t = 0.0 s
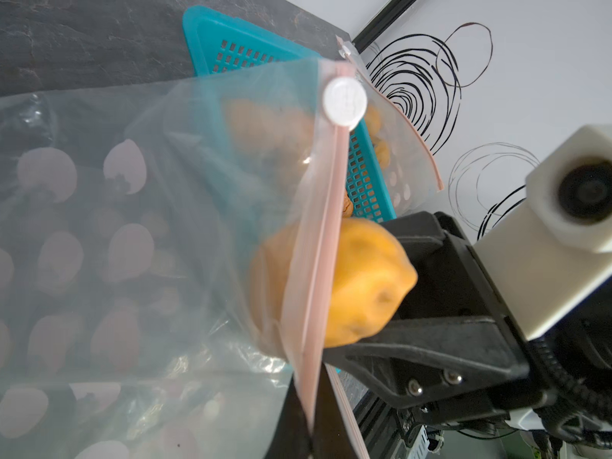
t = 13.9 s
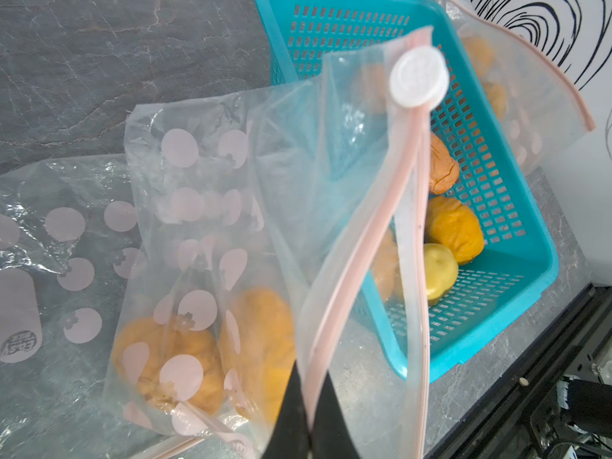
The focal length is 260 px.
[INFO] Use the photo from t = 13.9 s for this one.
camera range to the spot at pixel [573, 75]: 0.501 metres.
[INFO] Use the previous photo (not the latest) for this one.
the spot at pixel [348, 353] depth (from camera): 0.101 metres.
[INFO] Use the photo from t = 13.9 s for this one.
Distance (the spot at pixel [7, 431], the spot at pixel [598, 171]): 0.884 metres.
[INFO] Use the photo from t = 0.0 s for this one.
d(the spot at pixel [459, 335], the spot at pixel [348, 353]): 0.046 metres.
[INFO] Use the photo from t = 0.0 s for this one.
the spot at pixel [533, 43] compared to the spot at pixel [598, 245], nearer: The spot at pixel [598, 245].
